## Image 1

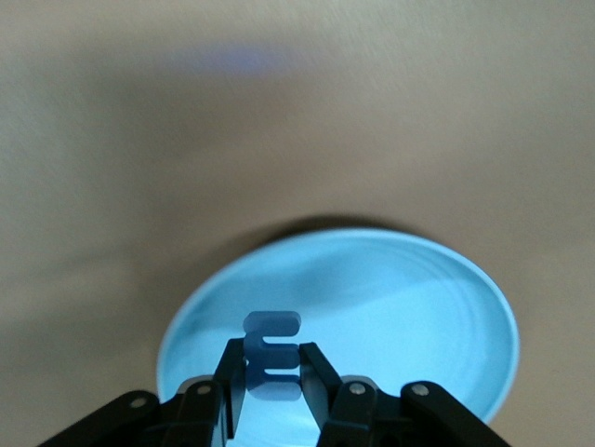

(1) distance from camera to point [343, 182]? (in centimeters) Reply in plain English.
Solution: Close to 17.3 centimetres.
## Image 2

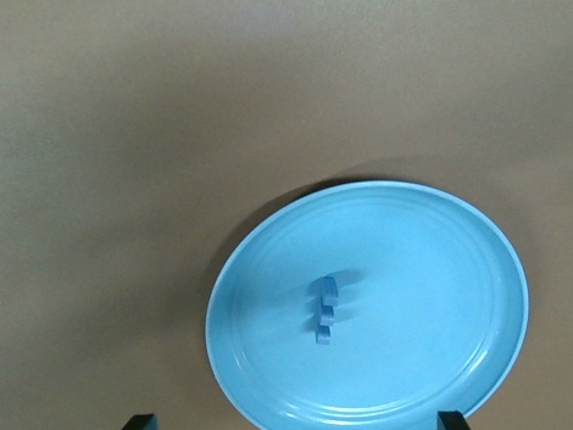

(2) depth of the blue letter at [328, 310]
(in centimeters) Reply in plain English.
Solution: About 27.7 centimetres from the camera.
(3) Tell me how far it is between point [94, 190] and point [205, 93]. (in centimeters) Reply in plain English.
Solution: 8.4 centimetres or so.
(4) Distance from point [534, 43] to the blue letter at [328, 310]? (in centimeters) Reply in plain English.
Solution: About 18.6 centimetres, straight-line.
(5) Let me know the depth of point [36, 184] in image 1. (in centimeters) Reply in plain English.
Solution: Looks like 16.4 centimetres.
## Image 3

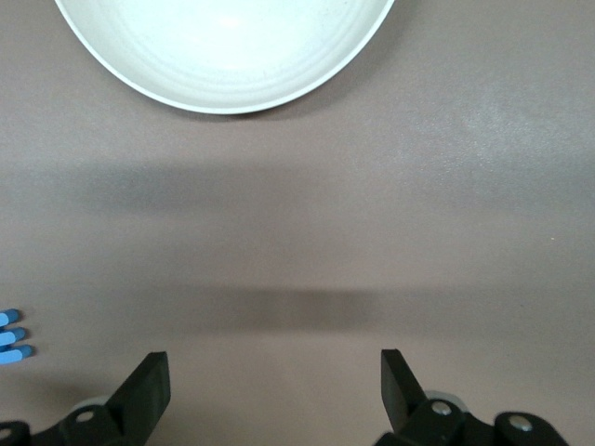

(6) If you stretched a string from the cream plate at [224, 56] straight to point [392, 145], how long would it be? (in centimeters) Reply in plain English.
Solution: Approximately 11.2 centimetres.
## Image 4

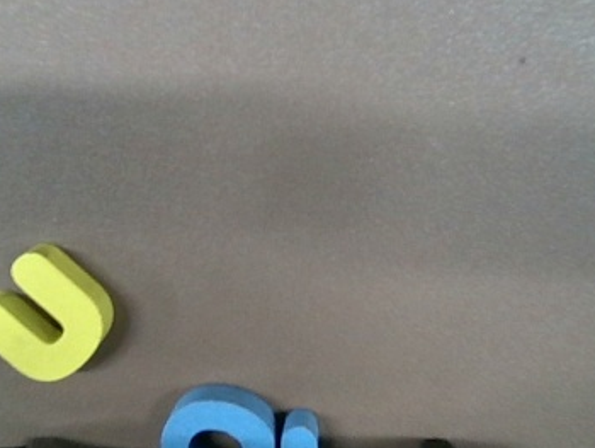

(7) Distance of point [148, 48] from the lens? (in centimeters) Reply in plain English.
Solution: It's roughly 12.7 centimetres from the lens.
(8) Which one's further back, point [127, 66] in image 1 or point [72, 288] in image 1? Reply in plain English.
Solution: Point [72, 288] in image 1.
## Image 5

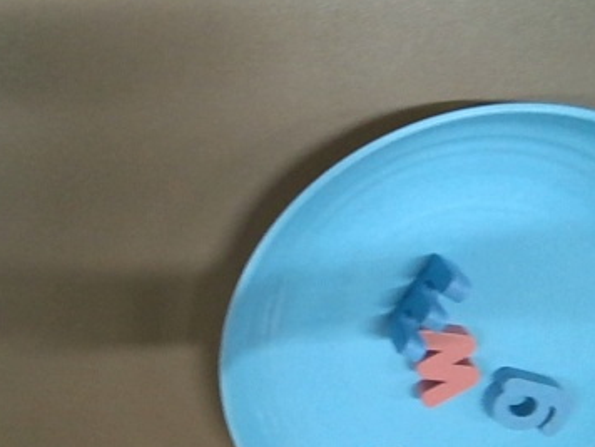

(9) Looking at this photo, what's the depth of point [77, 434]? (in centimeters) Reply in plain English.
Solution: 26.9 centimetres from the camera.
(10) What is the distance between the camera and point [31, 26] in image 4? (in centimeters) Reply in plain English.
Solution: The depth is 12.6 centimetres.
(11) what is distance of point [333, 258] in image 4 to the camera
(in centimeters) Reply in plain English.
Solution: The depth is 13.6 centimetres.
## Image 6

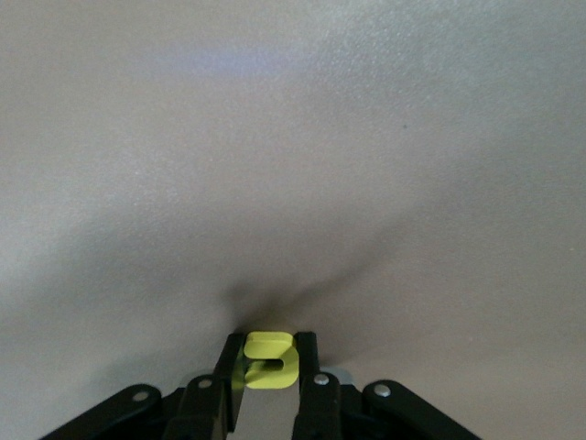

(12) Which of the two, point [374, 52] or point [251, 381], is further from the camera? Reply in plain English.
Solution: That's point [251, 381].
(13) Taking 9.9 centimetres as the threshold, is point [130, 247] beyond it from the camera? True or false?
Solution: True.
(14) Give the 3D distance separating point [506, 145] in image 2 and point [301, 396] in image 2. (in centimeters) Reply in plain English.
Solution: Around 20.8 centimetres.
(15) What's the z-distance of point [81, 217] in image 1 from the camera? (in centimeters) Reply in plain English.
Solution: It's 17.2 centimetres away.
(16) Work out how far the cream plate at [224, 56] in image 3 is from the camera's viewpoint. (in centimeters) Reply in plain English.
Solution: It's roughly 20.7 centimetres from the lens.
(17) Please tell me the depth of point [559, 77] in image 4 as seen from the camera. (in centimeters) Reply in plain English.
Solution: 12.7 centimetres.
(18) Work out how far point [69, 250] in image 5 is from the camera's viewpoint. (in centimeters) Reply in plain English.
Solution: Approximately 24.2 centimetres.
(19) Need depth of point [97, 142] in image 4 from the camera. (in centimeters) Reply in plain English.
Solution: Close to 13.1 centimetres.
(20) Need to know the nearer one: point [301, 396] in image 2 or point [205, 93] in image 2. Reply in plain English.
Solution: Point [205, 93] in image 2 is the nearer one.
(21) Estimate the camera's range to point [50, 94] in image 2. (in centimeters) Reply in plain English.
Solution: 25.6 centimetres, roughly.
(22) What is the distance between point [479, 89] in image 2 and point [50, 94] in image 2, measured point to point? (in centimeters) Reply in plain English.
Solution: Close to 22.5 centimetres.
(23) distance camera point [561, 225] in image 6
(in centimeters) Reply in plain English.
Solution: Approximately 14.2 centimetres.
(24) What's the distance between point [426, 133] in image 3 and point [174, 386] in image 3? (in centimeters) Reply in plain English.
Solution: approx 24.2 centimetres
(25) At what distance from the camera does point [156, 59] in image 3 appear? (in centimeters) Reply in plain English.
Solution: Close to 20.3 centimetres.
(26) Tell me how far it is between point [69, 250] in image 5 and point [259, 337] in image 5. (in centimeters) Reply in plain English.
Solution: About 8.1 centimetres.
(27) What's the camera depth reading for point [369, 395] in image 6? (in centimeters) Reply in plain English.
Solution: Close to 10.7 centimetres.
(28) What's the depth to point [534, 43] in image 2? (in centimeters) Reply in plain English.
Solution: 24.5 centimetres, roughly.
